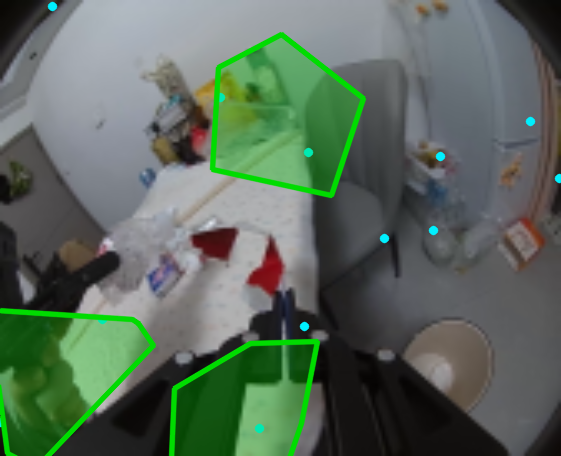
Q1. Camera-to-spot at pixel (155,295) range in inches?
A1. 11.0

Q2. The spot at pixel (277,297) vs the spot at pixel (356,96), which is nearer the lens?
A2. spot at pixel (277,297)

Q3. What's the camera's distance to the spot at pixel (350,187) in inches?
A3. 30.9

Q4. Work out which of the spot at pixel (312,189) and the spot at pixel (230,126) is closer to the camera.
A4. spot at pixel (230,126)

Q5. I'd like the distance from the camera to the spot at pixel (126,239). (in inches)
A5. 6.5

